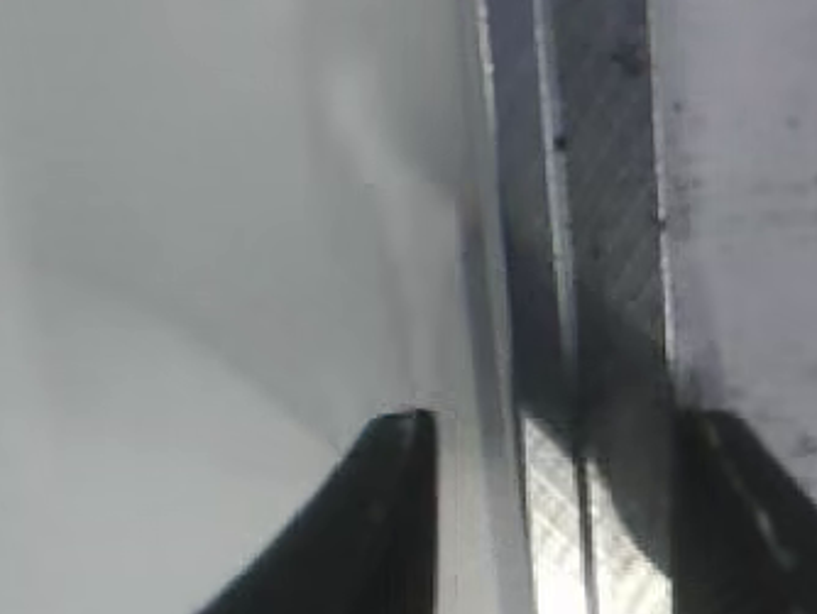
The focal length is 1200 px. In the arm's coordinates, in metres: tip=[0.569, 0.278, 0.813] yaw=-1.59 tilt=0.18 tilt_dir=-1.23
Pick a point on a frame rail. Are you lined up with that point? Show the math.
Frame rail: pixel (583, 3)
Spot straight below the gripper: (557, 525)
Offset right in the image ~ 0.002 m
Offset up in the image ~ 0.053 m
Image right, in the arm's axes = (cos(yaw), sin(yaw)) = (cos(-1.59), sin(-1.59)) = (-0.019, -1.000)
Image up, in the arm's axes = (-sin(yaw), cos(yaw)) = (1.000, -0.019)
Move = offset right * image right + offset up * image up = 0.002 * (-0.019, -1.000) + 0.053 * (1.000, -0.019) = (0.053, -0.003) m
Goal = tip + move = (0.569, 0.278) + (0.053, -0.003) = (0.622, 0.275) m
Length of the move = sqrt(0.053**2 + (-0.003)**2) = 0.053 m
Lined up (within 0.02 m)? 0.053 >= 0.02, so no
